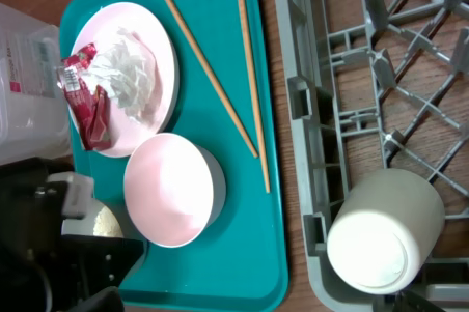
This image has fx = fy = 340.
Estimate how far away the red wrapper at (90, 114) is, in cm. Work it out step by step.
True span ≈ 13.0 cm
Opposite edges: (75, 54), (99, 149)
Span in the image = sqrt((99 - 75)^2 + (149 - 54)^2) = 98 px
Depth = focal length * true span / span in the image = 340 * 13.0 / 98 = 45.1 cm
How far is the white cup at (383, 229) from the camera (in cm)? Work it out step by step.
True span ≈ 5.8 cm
Opposite edges: (342, 206), (427, 255)
Span in the image = sqrt((427 - 342)^2 + (255 - 206)^2) = 98 px
Depth = focal length * true span / span in the image = 340 * 5.8 / 98 = 20.1 cm
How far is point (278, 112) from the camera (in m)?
0.34
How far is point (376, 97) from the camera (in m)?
0.28
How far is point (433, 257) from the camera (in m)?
0.28
